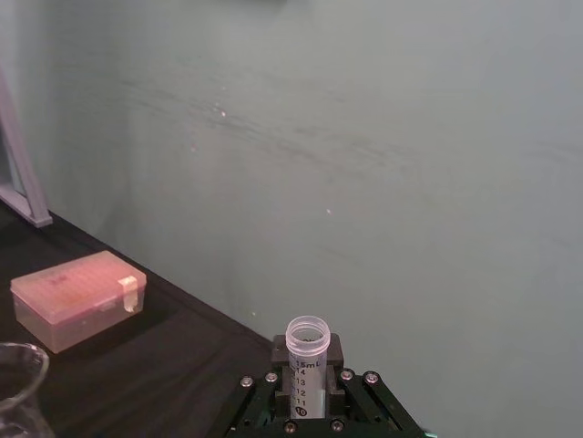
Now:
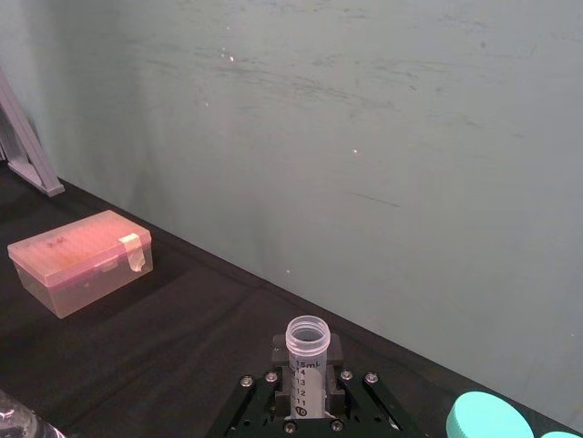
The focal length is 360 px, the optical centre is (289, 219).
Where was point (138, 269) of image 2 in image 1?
[131, 309]
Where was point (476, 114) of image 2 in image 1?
[433, 192]
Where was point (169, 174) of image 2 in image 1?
[146, 209]
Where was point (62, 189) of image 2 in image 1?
[50, 221]
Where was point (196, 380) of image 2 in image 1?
[185, 418]
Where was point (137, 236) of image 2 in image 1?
[134, 279]
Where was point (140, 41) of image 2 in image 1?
[136, 84]
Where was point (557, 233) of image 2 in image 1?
[493, 298]
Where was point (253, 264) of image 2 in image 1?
[220, 303]
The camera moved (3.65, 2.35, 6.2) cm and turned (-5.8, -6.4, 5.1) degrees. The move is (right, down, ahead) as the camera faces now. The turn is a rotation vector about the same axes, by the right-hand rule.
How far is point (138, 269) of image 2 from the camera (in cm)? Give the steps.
In image 1: (131, 309)
Lens distortion: small
Without the rotation = (131, 309) rotated by (5.8, 6.4, -5.1) degrees = (186, 279)
Disparity in x = 186 - 138 = 48 px
Pixels from centre = 186 - 289 = -103 px
Depth = (focal length × move right - pixels from centre × move ahead) / disparity = (360 × 3.65 - (-103) × 6.2) / 48 = (1314 - (-638.6)) / 48 = 1952.6 / 48 = 40.7 cm
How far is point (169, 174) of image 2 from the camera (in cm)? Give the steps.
In image 1: (146, 209)
Lens distortion: small
Without the rotation = (146, 209) rotated by (5.8, 6.4, -5.1) degrees = (188, 184)
Disparity in x = 188 - 169 = 19 px
Pixels from centre = 188 - 289 = -101 px
Depth = (focal length × move right - pixels from centre × move ahead) / disparity = (360 × 3.65 - (-101) × 6.2) / 19 = (1314 - (-626.2)) / 19 = 1940.2 / 19 = 102.1 cm
